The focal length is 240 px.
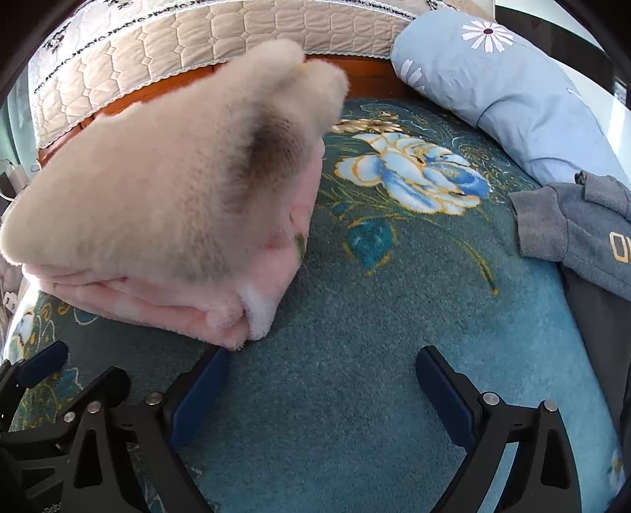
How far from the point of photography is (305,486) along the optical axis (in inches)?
2.79

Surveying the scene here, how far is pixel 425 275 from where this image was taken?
0.142 metres

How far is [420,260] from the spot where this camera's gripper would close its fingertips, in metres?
0.084

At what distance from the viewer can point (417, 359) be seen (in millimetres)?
103

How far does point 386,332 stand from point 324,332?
3.1 centimetres

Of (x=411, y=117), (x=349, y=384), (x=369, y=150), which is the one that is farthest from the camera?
(x=411, y=117)

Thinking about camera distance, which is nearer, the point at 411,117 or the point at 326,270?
the point at 326,270

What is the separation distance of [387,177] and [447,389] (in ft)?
0.672

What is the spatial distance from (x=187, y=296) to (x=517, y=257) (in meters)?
0.227

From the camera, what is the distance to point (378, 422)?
89 millimetres

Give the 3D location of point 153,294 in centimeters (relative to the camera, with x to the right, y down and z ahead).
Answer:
(-8.0, 0.8, 9.7)

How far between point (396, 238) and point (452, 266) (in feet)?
0.143

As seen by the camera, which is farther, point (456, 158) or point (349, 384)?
point (456, 158)

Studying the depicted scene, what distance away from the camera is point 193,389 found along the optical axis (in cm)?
7.1

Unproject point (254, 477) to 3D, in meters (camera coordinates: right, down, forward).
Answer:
(-0.027, 0.082, 0.072)

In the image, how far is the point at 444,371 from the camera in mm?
82

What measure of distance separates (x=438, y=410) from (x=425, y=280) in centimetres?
8.1

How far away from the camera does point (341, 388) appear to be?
100 millimetres

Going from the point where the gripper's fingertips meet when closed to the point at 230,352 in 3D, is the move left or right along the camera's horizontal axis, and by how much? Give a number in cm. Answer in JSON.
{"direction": "left", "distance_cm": 4.5}

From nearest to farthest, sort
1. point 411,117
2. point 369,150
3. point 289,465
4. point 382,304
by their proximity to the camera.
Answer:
1. point 289,465
2. point 382,304
3. point 369,150
4. point 411,117

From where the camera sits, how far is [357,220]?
0.177m

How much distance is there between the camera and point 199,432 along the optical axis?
0.083 metres

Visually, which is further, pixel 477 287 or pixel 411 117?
pixel 411 117

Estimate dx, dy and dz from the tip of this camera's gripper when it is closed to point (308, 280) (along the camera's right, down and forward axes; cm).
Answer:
(-0.7, -3.5, 1.1)

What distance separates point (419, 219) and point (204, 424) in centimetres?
19.6

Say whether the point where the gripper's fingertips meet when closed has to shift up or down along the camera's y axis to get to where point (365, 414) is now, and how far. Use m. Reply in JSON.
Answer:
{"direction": "down", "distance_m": 0.022}

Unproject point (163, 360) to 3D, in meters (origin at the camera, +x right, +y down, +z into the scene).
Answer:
(-0.083, 0.044, 0.105)
